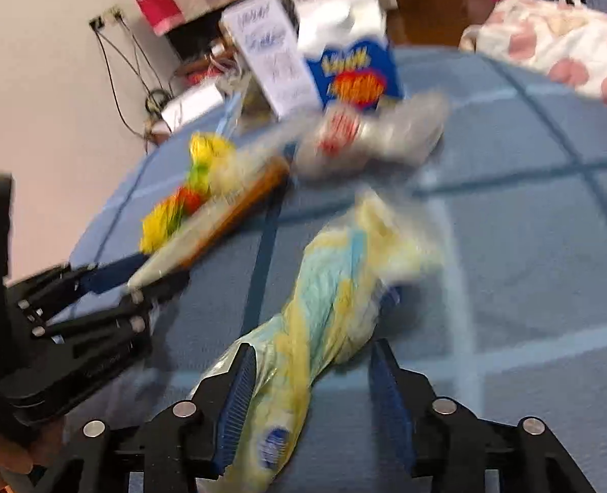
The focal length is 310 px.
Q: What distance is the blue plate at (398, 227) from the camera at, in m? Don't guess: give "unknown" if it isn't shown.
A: unknown
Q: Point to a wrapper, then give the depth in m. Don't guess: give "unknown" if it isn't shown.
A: (212, 227), 0.210 m
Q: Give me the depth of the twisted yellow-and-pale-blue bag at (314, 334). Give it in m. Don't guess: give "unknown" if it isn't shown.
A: 0.123
